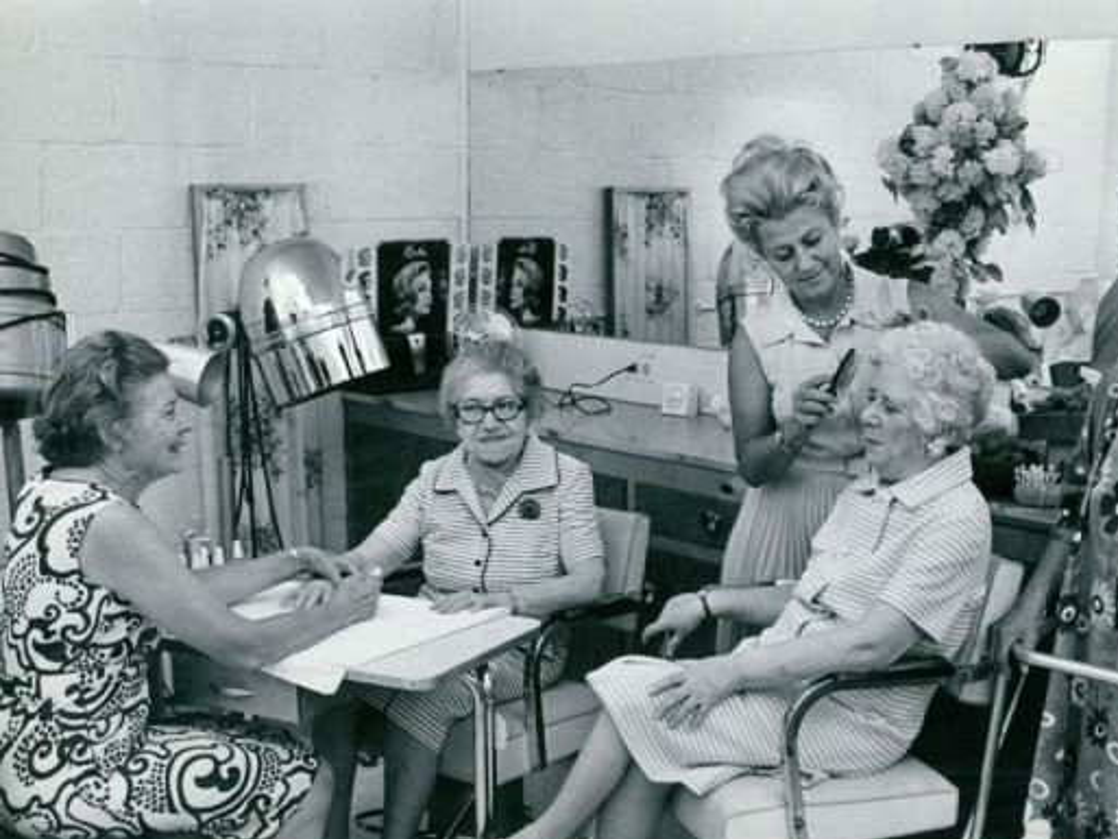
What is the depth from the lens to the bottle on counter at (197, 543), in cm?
297.9
